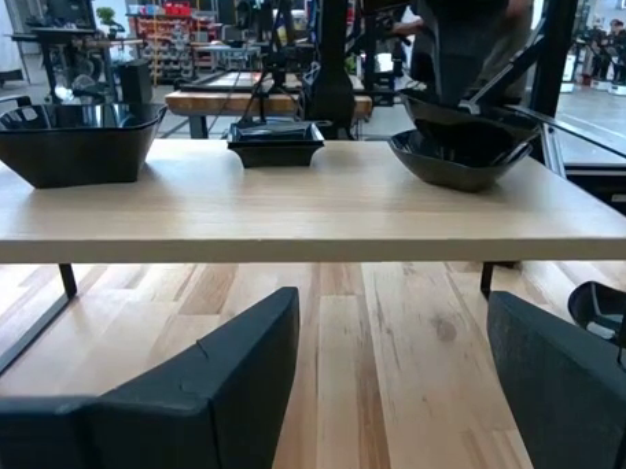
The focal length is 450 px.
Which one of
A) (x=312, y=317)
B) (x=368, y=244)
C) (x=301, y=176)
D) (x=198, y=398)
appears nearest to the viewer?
(x=198, y=398)

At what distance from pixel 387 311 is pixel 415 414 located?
0.125 m

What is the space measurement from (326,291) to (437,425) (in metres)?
0.189

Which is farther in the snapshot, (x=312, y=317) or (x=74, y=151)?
(x=312, y=317)

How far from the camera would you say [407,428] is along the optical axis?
0.293 meters

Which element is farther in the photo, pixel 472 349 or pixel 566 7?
pixel 566 7

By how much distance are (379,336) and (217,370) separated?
334 mm

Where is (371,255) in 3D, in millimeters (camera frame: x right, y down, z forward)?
(29, 10, 216)

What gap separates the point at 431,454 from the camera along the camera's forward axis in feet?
0.898

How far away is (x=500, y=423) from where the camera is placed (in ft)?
0.956

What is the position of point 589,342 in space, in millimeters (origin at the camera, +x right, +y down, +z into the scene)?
(49, 19, 73)

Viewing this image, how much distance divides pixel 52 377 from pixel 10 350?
2.38 inches

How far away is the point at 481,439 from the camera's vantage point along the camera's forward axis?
0.280 m

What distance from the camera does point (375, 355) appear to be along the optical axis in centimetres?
36.2

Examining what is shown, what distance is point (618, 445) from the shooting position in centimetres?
5.8

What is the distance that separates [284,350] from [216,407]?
32mm

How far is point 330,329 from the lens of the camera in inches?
15.68

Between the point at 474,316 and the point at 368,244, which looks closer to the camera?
the point at 368,244

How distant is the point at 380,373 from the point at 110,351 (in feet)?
0.727

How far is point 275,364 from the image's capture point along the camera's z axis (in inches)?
3.28

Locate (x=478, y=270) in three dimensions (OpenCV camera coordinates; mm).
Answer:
(183, 40, 474)

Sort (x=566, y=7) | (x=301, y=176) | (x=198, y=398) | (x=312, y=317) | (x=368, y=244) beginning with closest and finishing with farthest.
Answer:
(x=198, y=398)
(x=368, y=244)
(x=301, y=176)
(x=312, y=317)
(x=566, y=7)

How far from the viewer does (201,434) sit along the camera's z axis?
0.054 meters
